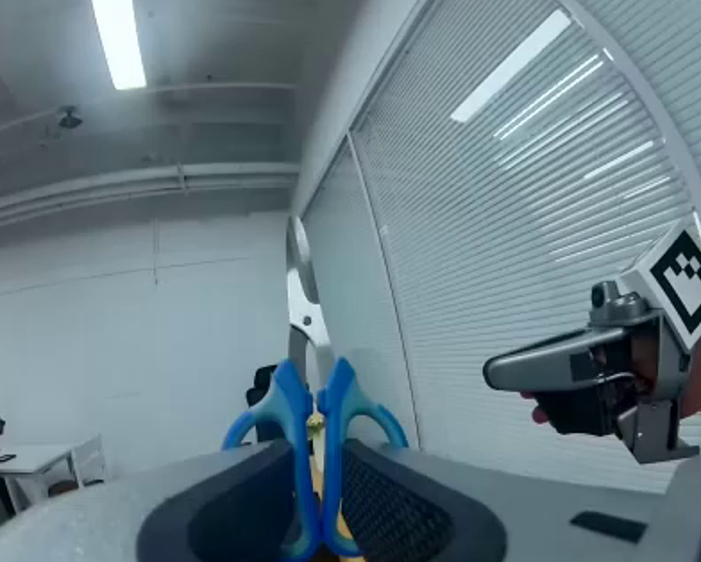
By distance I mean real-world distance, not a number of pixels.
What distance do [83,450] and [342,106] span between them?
2768 mm

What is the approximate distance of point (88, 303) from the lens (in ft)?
5.674

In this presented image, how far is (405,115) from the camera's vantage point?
3.762 ft

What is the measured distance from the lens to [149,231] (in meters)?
2.133

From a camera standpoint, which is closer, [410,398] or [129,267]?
[410,398]

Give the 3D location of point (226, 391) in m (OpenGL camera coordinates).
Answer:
(-1.070, -0.951, -2.058)

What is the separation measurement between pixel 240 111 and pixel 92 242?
6.100 ft

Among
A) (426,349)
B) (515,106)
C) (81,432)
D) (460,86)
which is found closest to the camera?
(515,106)

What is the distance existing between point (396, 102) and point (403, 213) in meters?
0.540

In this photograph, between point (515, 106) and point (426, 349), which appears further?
point (426, 349)

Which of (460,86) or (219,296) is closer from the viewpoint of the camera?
(460,86)

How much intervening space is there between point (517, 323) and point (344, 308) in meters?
1.186

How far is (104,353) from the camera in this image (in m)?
1.693

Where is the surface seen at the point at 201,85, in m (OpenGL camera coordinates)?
(-0.946, 1.349, -1.454)

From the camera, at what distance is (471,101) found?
844mm

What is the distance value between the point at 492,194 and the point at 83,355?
9.769 ft

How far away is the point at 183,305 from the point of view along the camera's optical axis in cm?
210.0

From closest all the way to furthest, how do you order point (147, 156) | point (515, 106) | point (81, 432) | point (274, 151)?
point (515, 106), point (81, 432), point (147, 156), point (274, 151)

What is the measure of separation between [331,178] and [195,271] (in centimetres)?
147.4

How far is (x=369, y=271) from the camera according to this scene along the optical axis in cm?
149.6

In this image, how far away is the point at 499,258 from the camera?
2.742 feet

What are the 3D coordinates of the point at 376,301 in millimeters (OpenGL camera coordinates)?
(141, -110, -1456)

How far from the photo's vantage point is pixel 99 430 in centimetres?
149.0
